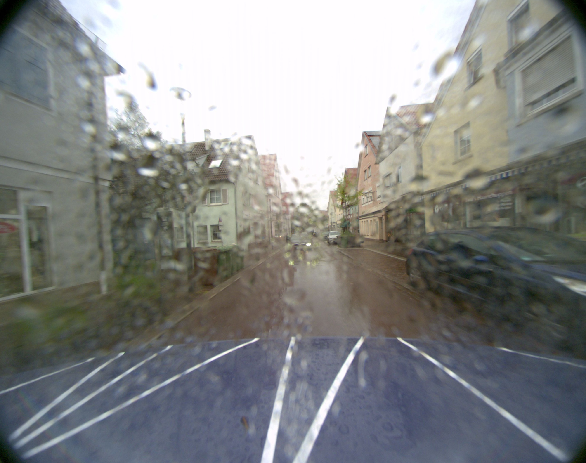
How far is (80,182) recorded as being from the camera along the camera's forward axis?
16.8 feet

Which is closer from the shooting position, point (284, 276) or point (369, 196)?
point (284, 276)

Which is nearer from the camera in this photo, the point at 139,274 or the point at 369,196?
the point at 139,274

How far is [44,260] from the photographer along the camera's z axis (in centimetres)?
459

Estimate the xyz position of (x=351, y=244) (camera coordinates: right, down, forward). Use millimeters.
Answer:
(5141, 900, 18289)

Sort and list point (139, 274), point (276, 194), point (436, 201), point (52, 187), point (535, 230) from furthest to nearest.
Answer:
1. point (276, 194)
2. point (436, 201)
3. point (139, 274)
4. point (535, 230)
5. point (52, 187)

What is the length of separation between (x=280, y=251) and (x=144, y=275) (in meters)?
10.3

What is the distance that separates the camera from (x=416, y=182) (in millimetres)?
13310

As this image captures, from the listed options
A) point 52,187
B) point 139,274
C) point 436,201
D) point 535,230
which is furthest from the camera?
point 436,201

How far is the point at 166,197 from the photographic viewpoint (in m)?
8.65

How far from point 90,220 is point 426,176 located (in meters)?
15.1

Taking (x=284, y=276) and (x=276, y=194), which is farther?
(x=276, y=194)

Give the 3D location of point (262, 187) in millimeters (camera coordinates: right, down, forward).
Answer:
(-3736, -5378, 24181)

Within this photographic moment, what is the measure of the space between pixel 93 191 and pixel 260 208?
18220 mm

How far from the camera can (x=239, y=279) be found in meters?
7.54

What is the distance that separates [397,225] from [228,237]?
52.6ft

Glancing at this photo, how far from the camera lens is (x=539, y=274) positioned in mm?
2800

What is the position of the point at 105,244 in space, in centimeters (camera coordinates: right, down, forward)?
(-516, 29, 563)

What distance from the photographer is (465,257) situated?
398 centimetres

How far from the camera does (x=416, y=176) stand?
1331cm

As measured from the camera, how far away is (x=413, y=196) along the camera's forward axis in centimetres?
1352

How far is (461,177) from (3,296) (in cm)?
1502

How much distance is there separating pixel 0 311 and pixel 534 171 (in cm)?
1303
